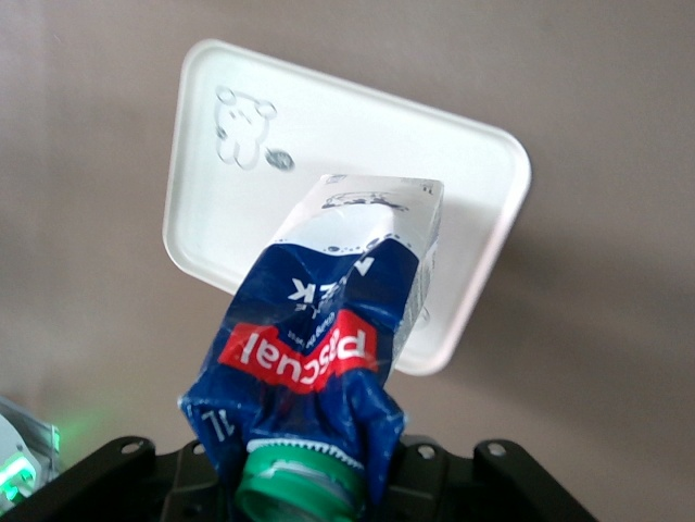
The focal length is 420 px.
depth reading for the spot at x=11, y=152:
19.1 in
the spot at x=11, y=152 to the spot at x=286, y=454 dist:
22.5 in
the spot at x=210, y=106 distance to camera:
15.2 in
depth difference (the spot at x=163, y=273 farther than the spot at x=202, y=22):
3.8 in
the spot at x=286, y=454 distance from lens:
3.8 in
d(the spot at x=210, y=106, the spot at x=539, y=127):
11.2 in
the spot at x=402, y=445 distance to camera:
4.5 in
